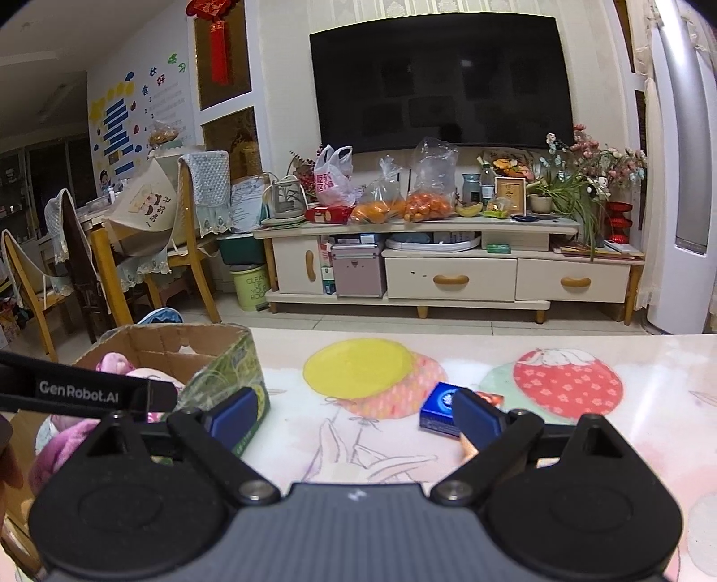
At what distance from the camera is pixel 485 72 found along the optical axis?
39.23 inches

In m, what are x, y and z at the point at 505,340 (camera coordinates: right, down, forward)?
(0.185, 0.033, 0.389)

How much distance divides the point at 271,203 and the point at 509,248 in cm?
99.0

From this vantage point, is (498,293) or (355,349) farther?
(498,293)

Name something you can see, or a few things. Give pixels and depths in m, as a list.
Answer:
- worktop (583,354): 0.333 m

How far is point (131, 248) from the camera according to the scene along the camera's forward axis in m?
1.301

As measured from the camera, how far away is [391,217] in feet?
3.806

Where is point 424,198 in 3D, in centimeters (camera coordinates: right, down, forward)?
(23.3, -40.9, 111.1)

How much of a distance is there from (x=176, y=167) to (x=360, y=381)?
1294 millimetres

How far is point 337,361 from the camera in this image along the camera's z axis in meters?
0.390

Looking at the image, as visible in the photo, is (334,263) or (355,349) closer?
(355,349)

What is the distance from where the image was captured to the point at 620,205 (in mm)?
1011

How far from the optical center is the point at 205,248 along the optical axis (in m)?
1.412

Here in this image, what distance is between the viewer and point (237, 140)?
4.834 ft

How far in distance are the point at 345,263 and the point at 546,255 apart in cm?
74.9

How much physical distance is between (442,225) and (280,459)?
1017mm

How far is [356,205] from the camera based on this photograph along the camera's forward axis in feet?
3.934

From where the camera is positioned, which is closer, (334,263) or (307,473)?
(307,473)
